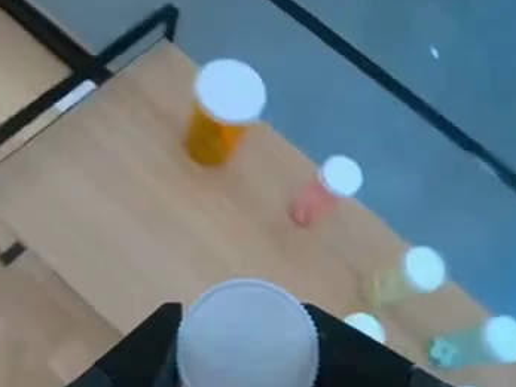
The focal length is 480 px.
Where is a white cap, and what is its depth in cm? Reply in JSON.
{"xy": [228, 87], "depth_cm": 30.8}
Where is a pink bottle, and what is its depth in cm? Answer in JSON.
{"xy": [336, 182], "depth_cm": 30.2}
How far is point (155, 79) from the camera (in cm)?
37.3
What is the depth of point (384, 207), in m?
1.528
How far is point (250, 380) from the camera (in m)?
0.087
